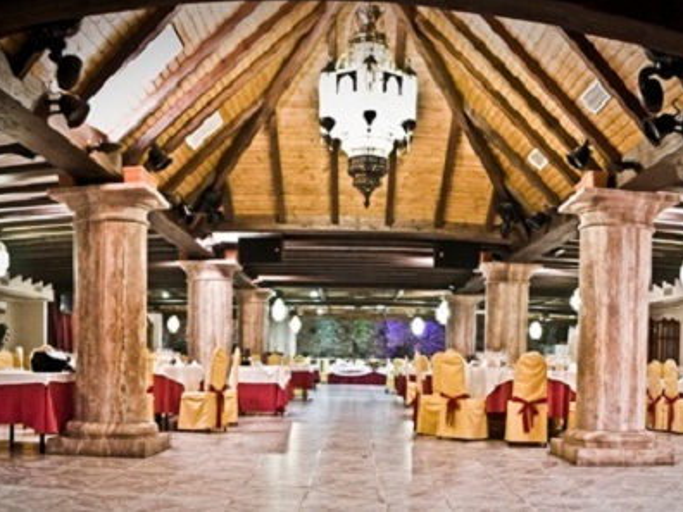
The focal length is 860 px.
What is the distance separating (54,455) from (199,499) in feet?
8.42

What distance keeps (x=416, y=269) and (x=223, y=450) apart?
991 cm

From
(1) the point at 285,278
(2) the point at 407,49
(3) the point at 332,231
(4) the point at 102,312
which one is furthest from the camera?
(1) the point at 285,278

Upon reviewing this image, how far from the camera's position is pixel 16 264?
16.1 meters

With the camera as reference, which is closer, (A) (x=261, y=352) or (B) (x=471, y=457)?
(B) (x=471, y=457)

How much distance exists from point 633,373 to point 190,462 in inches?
159

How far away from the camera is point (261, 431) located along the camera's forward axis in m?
9.92

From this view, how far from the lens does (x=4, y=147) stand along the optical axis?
7707mm

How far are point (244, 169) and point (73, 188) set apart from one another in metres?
4.86

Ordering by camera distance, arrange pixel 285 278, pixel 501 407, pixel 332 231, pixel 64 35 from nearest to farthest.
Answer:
pixel 64 35 → pixel 501 407 → pixel 332 231 → pixel 285 278

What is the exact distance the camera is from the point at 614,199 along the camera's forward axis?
306 inches

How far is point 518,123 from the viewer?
30.8 ft

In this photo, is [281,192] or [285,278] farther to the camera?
[285,278]

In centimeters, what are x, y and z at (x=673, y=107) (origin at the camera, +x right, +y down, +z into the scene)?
(267, -119, 683)

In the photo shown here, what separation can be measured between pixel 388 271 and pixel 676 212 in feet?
28.0

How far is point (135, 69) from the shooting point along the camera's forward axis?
7.19 meters

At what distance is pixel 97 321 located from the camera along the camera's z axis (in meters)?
7.79

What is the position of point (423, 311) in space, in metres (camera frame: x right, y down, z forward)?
(2.79, 1.88, 29.08)

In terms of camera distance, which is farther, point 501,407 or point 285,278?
point 285,278

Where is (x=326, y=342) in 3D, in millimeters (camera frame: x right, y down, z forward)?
(-521, 3102, 30822)

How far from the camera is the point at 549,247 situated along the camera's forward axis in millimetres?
11995

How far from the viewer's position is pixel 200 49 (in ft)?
24.6

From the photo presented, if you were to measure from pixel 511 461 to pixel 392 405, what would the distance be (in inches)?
293
